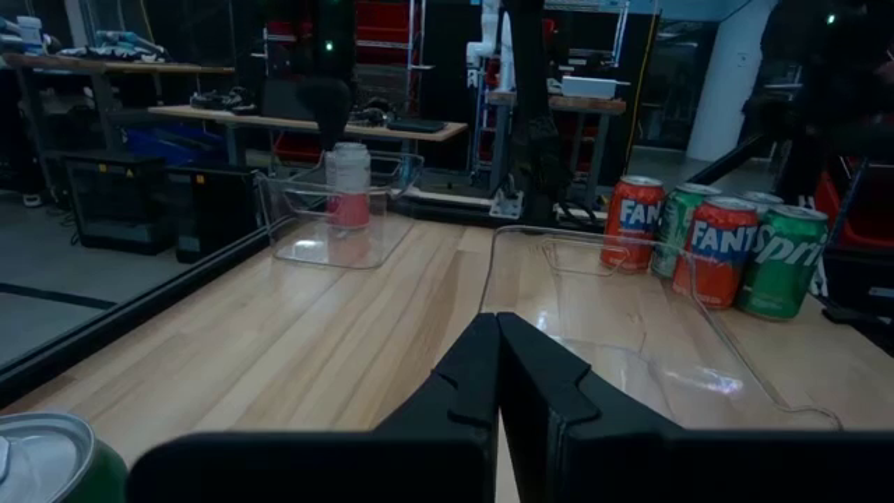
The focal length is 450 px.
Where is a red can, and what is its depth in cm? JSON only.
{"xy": [634, 210], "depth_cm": 58.0}
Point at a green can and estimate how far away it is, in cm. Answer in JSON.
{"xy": [787, 250], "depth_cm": 47.9}
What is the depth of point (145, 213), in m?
2.61
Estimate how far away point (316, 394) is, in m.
0.35
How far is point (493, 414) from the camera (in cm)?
6.3
